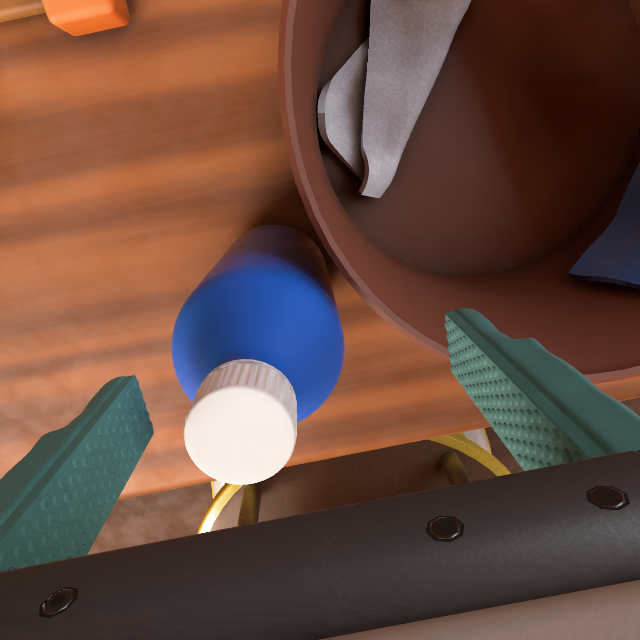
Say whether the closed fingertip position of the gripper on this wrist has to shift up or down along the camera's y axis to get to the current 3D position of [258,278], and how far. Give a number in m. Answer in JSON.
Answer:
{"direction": "up", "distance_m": 0.036}

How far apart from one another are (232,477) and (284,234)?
18.7 cm

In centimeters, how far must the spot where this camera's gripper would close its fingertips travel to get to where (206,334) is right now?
3.9

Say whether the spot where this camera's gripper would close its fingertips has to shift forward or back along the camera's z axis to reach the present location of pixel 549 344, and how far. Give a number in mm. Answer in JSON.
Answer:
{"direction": "forward", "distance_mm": 77}

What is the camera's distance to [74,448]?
134mm

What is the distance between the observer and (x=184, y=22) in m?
0.324

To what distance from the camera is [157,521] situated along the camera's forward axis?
1.299 meters

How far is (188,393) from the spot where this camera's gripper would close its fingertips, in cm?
5.7

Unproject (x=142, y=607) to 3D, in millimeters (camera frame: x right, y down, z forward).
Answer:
(-22, 35, 62)

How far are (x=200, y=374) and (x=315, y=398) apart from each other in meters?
0.049

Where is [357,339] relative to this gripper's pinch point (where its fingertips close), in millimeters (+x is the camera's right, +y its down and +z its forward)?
(37, -5, 206)

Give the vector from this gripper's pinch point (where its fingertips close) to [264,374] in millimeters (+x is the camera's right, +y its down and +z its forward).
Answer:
(-9, -2, -23)

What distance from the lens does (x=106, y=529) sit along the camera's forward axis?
4.268 ft

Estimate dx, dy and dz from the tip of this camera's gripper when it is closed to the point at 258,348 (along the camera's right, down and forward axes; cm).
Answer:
(-1.3, -0.9, 0.0)

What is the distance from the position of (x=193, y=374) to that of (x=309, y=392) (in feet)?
0.150

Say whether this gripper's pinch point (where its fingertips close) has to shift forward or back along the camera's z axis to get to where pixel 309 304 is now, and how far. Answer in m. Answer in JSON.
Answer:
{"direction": "forward", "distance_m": 0.023}

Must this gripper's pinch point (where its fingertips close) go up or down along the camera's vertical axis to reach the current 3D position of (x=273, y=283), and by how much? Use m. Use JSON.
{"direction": "up", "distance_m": 0.034}

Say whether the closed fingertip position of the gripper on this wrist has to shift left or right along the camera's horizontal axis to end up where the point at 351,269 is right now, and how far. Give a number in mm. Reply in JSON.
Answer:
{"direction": "right", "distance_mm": 22}

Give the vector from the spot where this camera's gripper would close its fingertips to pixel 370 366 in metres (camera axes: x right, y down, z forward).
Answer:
(0.048, 0.017, 0.213)

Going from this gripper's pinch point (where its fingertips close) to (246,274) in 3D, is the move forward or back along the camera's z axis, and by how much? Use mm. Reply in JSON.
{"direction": "forward", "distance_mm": 23}
